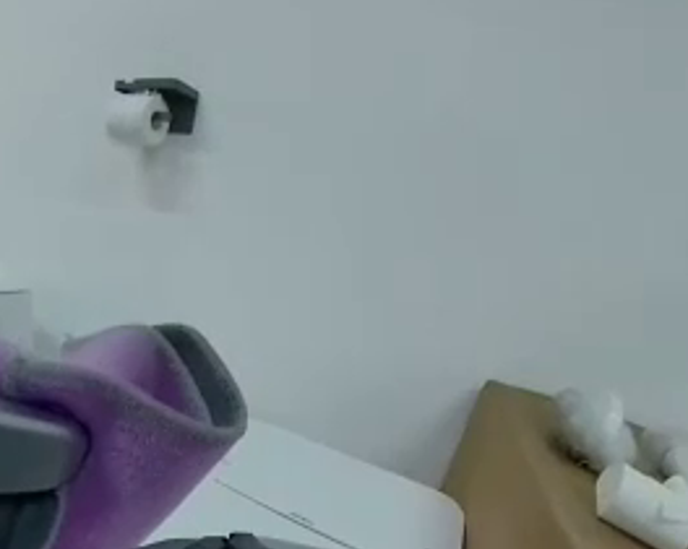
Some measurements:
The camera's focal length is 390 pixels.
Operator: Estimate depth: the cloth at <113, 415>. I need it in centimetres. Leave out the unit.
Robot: 10.6
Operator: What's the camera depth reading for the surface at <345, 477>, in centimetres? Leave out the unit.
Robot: 56.1
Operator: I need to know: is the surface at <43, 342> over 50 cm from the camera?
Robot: yes
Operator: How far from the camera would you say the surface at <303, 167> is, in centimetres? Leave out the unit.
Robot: 80.0
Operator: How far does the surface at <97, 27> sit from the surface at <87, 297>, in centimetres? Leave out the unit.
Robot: 74.6
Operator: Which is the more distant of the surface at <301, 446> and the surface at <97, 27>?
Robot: surface at <97, 27>
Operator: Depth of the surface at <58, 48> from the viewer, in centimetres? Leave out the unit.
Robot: 87.3
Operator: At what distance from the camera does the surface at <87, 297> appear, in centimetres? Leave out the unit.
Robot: 90.2
